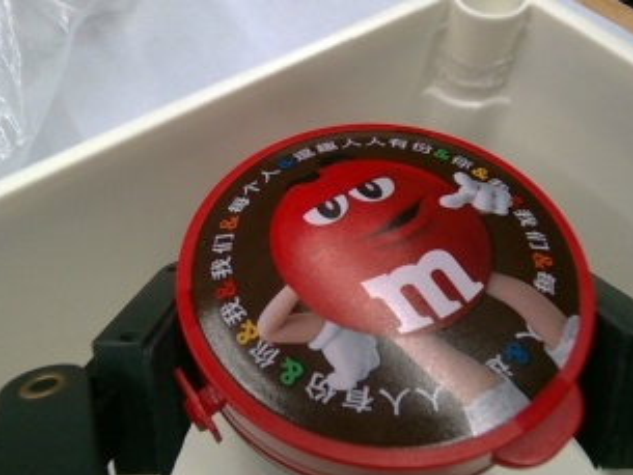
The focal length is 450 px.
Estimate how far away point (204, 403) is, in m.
0.064
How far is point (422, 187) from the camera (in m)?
0.073
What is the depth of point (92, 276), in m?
0.104
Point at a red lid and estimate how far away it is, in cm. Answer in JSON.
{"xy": [387, 293], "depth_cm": 6.1}
